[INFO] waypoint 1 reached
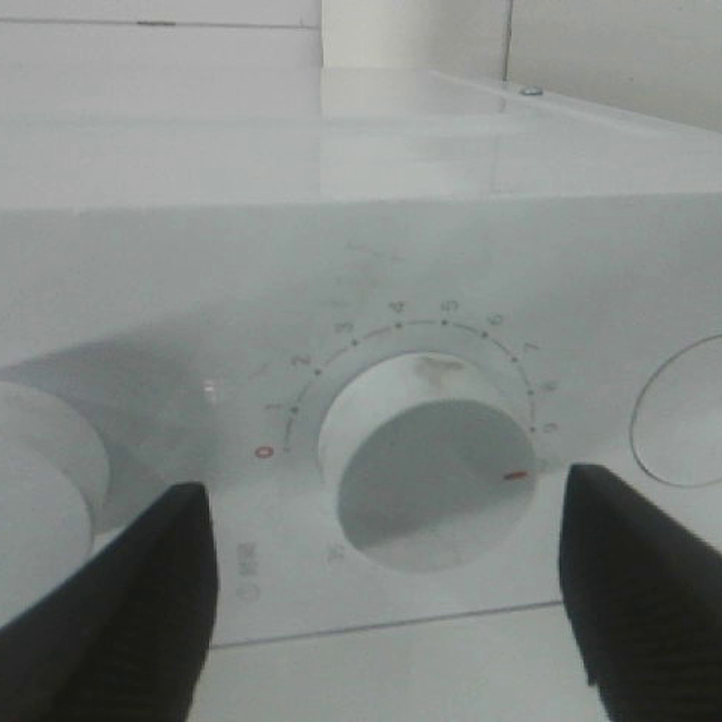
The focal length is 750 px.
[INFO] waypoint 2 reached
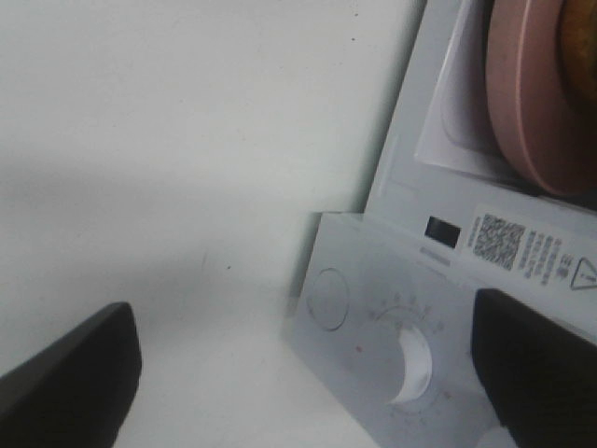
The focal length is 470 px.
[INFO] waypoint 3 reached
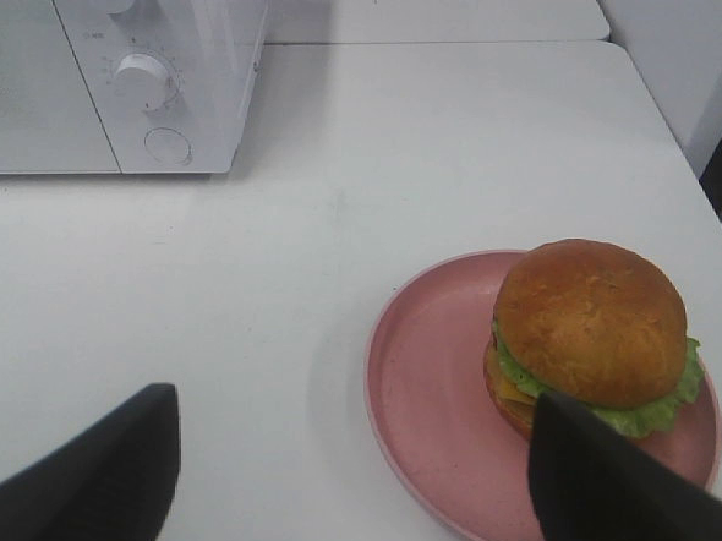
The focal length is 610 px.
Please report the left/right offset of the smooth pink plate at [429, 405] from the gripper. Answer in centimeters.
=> right by 4.7
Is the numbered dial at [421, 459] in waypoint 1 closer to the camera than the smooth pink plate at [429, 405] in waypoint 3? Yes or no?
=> yes
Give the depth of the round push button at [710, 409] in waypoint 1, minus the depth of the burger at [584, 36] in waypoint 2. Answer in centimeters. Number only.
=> -13.0
